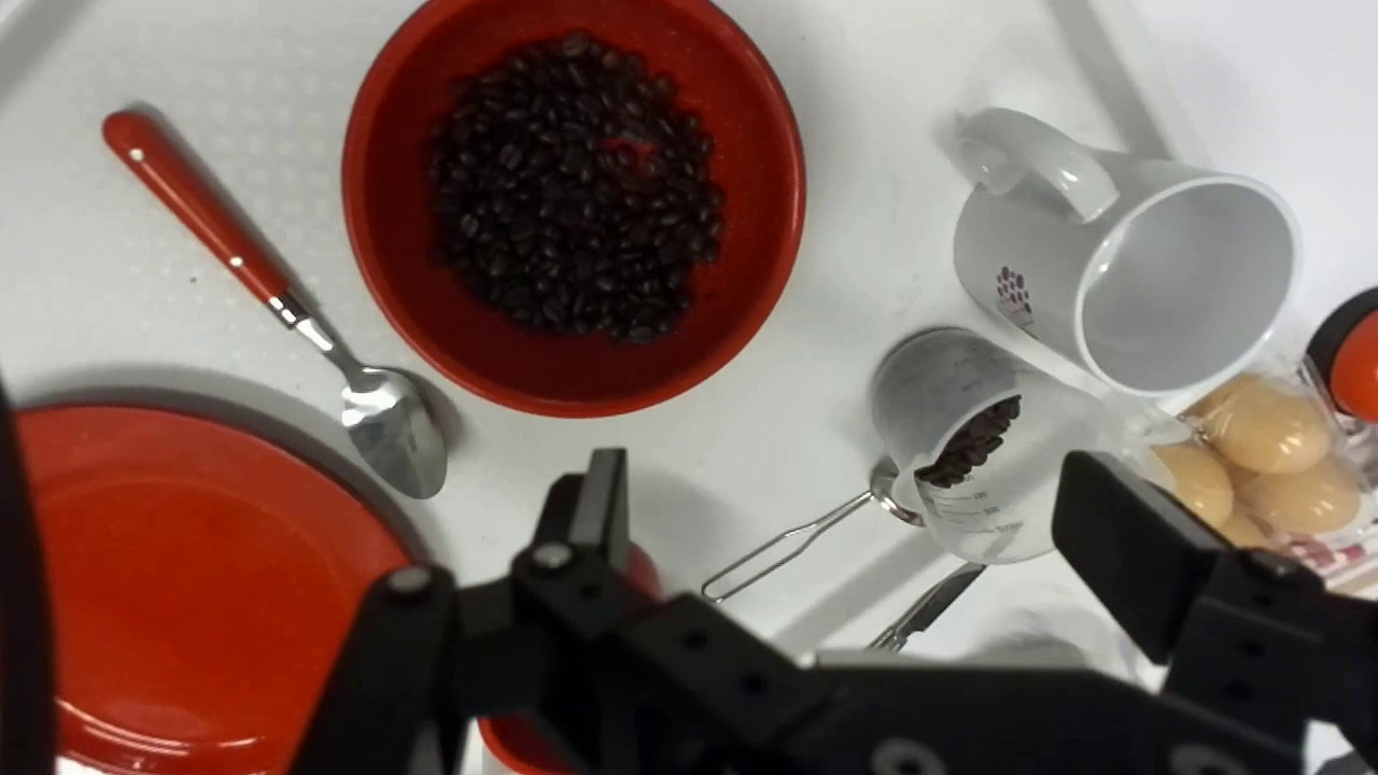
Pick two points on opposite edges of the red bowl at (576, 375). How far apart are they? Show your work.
True size ≈ 16.4 cm
Opposite edges: (345, 208), (803, 208)
Size in pixels = 803 - 345 = 458 px
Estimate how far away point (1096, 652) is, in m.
0.469
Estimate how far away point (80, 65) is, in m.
0.293
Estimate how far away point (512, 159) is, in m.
0.315
